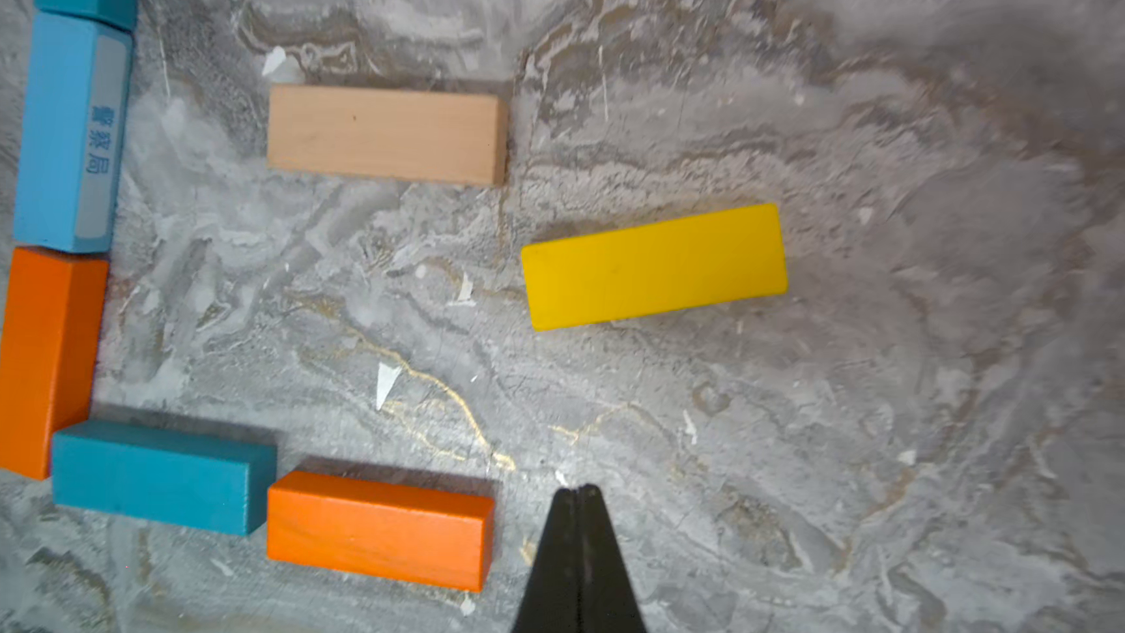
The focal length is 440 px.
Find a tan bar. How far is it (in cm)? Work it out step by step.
Location: (386, 134)
Opposite edges: (268, 127), (506, 141)
Size in the image = sqrt((506 - 268)^2 + (141 - 127)^2) = 238 px
Real size ≈ 9.3 cm
Depth = focal length * real size / size in the image = 440 * 9.3 / 238 = 17.2 cm
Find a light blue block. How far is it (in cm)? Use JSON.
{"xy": [81, 128], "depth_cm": 17.5}
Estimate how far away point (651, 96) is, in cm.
16.9
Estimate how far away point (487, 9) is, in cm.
17.3
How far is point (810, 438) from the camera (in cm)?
16.9
